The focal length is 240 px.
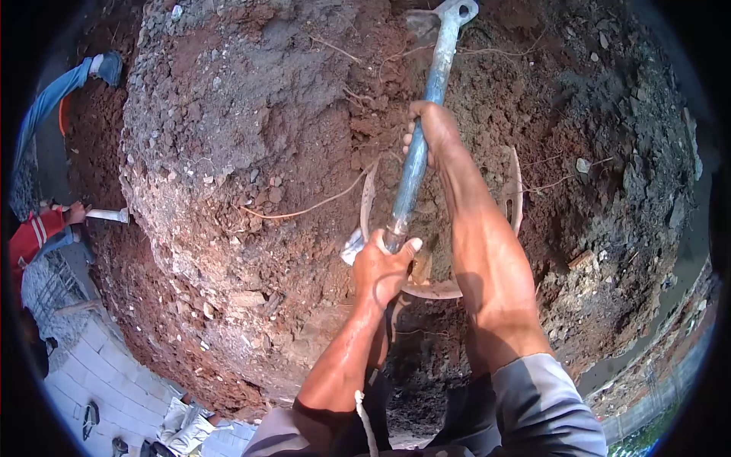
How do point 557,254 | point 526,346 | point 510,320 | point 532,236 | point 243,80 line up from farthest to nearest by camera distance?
point 532,236, point 557,254, point 243,80, point 510,320, point 526,346

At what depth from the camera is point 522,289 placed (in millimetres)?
214

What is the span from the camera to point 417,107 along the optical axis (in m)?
0.299

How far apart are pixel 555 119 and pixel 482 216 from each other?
1.369 feet

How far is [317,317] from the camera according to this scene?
67.0 centimetres

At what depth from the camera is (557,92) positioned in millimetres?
351

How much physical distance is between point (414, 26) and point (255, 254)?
1.901 feet

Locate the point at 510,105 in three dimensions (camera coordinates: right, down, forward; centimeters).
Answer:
(34.2, -29.4, 43.3)

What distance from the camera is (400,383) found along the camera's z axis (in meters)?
0.563

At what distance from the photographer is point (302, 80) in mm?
308

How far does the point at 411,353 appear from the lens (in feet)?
2.003

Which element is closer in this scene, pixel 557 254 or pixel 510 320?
pixel 510 320

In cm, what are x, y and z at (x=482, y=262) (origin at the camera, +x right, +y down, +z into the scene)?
(12.8, 3.9, 24.0)

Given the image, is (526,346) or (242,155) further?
(242,155)

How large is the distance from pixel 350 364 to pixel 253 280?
1.094 ft

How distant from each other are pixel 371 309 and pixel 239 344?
0.510m

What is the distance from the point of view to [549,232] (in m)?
0.476

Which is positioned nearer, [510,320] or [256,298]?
[510,320]

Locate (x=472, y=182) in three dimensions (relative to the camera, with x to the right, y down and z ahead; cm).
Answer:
(12.7, -5.5, 26.3)

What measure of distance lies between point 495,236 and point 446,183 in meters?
0.098

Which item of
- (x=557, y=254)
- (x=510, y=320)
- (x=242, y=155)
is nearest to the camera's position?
(x=510, y=320)

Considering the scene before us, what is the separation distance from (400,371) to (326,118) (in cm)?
65.8

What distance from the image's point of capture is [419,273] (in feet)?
1.876
